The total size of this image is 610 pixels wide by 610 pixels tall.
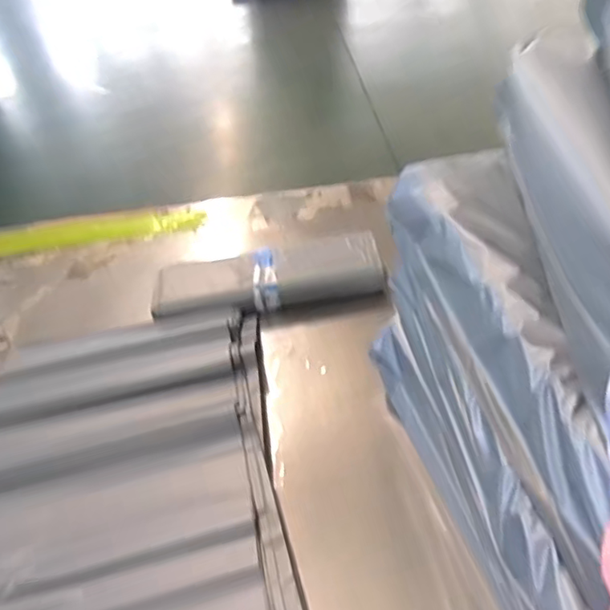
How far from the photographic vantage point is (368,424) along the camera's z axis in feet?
2.585

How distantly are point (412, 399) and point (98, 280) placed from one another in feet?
2.124

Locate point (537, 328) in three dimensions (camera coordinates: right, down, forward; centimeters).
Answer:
(16.5, 1.7, 41.0)

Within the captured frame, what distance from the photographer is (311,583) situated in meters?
0.607

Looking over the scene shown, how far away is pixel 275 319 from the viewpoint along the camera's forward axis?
3.122 ft

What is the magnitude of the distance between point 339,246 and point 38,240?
0.609 m

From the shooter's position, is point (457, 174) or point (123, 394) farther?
point (123, 394)

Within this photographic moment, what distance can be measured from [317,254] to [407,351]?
11.93 inches

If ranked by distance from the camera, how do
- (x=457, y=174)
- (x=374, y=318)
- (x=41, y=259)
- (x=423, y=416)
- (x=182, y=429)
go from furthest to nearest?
(x=41, y=259), (x=374, y=318), (x=182, y=429), (x=423, y=416), (x=457, y=174)

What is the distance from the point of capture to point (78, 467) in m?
0.645

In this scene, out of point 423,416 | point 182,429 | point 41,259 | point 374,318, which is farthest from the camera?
point 41,259

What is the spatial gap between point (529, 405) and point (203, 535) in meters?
0.495

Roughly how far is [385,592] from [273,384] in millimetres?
338

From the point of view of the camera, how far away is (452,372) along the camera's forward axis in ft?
1.808

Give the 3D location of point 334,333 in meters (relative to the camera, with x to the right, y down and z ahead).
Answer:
(0.046, 0.045, 0.913)

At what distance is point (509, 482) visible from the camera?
0.449 metres

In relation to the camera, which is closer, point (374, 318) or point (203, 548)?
point (203, 548)

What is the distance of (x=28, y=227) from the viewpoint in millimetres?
1155

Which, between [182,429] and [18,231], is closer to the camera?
[182,429]

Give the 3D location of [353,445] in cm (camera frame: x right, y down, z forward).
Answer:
(6.4, 18.7, 76.5)

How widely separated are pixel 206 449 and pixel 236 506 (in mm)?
87

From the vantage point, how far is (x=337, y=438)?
77.5 centimetres

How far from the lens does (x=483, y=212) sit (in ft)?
1.693
